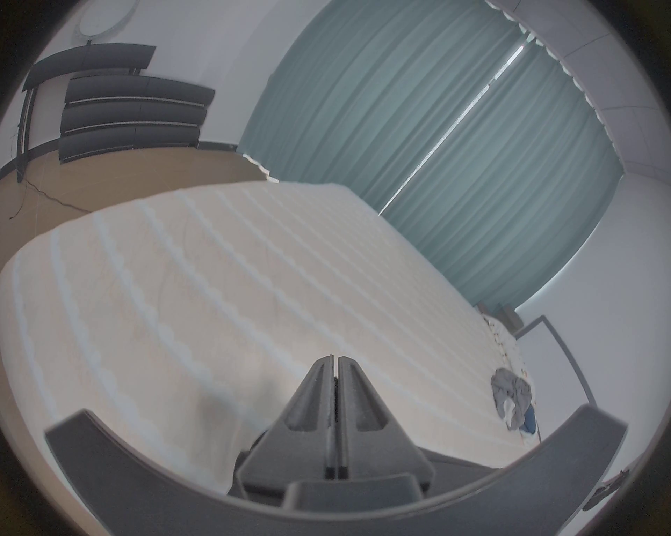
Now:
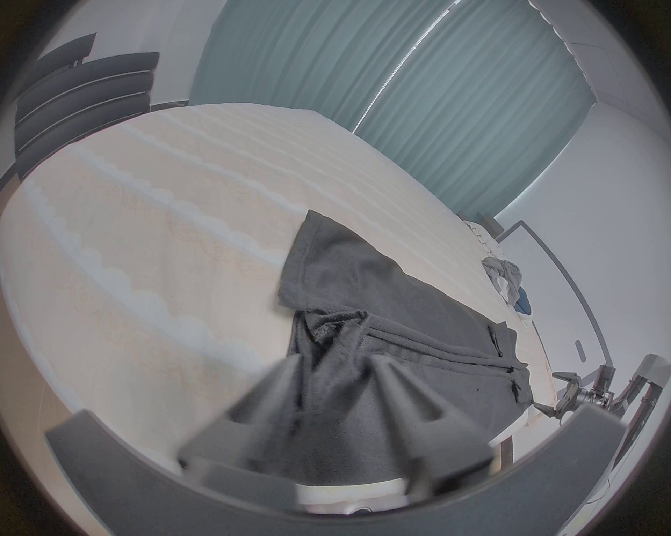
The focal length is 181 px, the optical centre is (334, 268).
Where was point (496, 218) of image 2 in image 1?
[517, 310]
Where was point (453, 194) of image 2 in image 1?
[475, 284]
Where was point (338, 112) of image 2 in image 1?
[370, 189]
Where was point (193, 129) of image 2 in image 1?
[171, 241]
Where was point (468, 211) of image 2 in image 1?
[488, 301]
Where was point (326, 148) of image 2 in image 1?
[333, 258]
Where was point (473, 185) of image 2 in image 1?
[497, 275]
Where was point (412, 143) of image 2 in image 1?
[439, 228]
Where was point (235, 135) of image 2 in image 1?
[216, 254]
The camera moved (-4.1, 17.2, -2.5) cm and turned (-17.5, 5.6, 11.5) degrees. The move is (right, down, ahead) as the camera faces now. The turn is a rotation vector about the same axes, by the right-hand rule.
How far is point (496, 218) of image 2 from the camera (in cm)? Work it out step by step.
Same point in image 1: (517, 310)
Lens distortion: too large to triangulate
Estimated depth: about 152.7 cm
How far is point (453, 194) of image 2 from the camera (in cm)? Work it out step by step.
Same point in image 1: (475, 284)
Lens distortion: too large to triangulate
Estimated depth: about 149.3 cm
